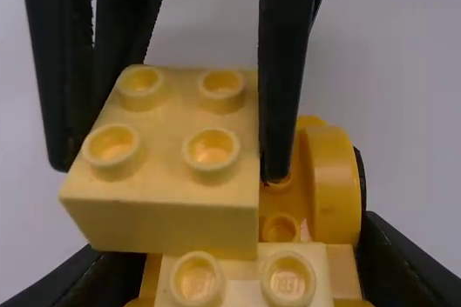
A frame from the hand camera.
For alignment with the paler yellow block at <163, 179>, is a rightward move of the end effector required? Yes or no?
no
